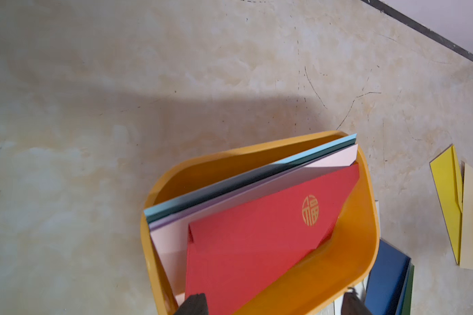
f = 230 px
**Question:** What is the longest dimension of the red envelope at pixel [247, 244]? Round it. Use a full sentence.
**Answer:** End to end, the red envelope at pixel [247, 244] spans about 0.18 m.

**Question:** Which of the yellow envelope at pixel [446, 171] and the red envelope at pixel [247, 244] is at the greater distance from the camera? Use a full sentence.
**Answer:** Looking at the yellow envelope at pixel [446, 171] and the red envelope at pixel [247, 244], the one further back is the yellow envelope.

